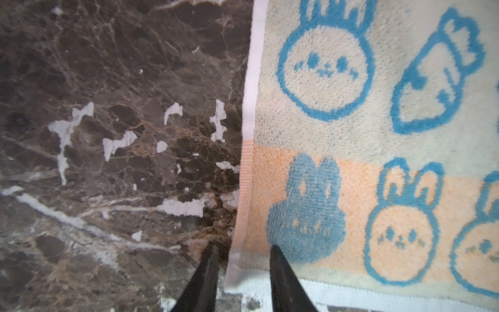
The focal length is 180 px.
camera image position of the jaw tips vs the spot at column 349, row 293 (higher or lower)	Higher.
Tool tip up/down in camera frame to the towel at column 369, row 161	Up.
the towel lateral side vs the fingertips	Right.
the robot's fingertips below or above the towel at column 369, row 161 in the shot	Below.
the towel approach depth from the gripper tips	0.8 in.
